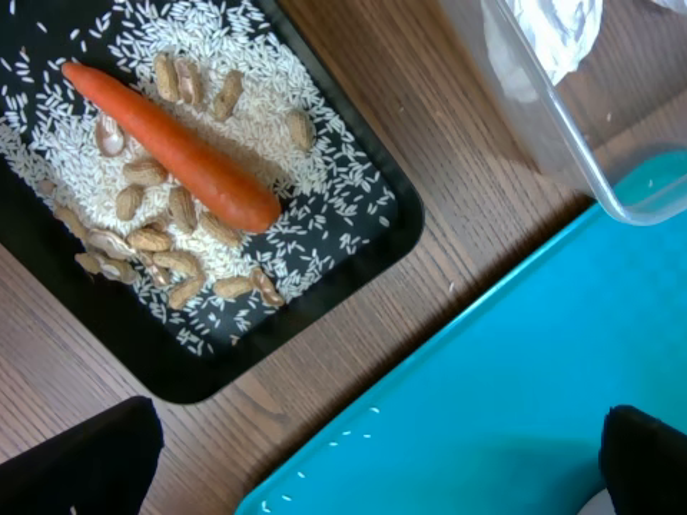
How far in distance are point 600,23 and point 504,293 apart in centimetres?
16.8

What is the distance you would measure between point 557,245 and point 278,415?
21.4 centimetres

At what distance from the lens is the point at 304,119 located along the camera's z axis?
10.31 inches

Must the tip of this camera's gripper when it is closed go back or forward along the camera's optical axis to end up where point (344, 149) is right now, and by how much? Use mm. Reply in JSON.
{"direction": "forward", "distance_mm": 175}

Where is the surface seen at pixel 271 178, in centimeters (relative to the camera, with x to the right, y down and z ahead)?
(-4.1, -4.6, 27.5)

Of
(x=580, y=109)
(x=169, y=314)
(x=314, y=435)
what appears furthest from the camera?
(x=314, y=435)

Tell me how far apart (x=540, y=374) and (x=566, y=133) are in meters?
0.186

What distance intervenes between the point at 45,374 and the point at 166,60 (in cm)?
21.6

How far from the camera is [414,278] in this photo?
0.962 ft

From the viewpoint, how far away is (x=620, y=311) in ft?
0.958

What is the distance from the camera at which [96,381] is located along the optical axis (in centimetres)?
31.7

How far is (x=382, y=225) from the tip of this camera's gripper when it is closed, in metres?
0.195

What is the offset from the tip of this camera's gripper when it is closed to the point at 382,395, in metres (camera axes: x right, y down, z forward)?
(0.020, 0.059, 0.215)

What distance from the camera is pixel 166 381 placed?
0.283 m

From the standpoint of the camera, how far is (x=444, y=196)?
28.0cm

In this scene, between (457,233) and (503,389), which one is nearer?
(457,233)

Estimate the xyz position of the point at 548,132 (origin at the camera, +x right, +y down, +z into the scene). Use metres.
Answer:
(0.125, -0.076, 0.272)

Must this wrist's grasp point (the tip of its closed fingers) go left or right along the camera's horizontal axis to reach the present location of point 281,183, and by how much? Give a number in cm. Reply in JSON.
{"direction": "left", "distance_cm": 4.3}

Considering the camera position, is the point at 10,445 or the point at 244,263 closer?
the point at 244,263

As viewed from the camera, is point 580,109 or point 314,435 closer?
point 580,109

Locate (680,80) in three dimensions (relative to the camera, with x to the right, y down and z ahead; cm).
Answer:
(20.1, -10.6, 25.9)

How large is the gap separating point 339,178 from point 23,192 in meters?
0.181

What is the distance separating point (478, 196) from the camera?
27.9 cm

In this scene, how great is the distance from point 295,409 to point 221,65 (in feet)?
0.721

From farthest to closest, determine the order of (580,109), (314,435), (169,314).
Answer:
1. (314,435)
2. (169,314)
3. (580,109)

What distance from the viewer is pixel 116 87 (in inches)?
10.08

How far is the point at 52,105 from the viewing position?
0.269 meters
